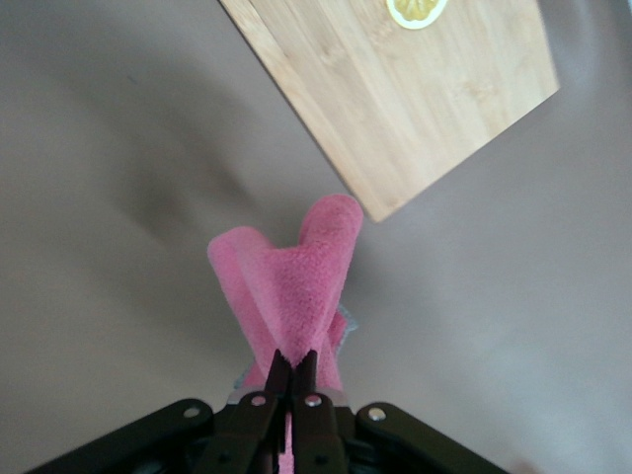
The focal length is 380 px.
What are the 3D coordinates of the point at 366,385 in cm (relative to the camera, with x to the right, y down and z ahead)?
(6.7, 20.3, 53.6)

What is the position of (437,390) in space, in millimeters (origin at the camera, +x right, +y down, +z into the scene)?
(182, 229, 584)

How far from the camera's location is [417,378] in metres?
0.56

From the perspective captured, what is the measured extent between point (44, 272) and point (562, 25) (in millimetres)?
565

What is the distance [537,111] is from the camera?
0.42 meters

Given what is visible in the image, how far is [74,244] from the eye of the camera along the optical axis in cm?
35.8

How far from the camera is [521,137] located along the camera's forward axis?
429 mm

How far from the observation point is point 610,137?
0.46 metres

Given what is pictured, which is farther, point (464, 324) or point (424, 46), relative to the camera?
point (464, 324)

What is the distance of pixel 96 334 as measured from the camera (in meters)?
0.41

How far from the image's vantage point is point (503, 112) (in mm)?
404

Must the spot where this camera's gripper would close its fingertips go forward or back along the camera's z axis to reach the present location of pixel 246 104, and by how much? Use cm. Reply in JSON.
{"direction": "forward", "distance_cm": 17.6}

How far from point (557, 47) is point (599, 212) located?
0.24 metres

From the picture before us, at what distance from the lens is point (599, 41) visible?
0.40m

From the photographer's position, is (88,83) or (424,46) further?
(424,46)

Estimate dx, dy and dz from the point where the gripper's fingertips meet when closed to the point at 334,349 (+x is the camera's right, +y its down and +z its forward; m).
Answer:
(0.018, -0.009, 0.026)

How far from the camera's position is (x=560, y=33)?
385 mm

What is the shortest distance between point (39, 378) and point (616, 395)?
95.1cm

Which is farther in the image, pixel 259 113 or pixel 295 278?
pixel 259 113

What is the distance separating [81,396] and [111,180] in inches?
10.52

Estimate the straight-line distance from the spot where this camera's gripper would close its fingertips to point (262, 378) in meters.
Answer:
0.01

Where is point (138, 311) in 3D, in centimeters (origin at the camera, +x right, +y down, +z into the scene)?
(-19.3, 7.5, 40.7)

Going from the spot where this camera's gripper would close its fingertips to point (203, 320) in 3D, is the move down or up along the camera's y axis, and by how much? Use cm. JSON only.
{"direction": "down", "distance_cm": 2.7}

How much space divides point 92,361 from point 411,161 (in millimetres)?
411

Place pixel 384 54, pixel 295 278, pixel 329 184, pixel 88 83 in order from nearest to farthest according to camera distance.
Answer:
pixel 295 278 → pixel 88 83 → pixel 384 54 → pixel 329 184

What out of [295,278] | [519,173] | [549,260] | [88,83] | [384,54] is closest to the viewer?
[295,278]

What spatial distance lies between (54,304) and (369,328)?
1.157ft
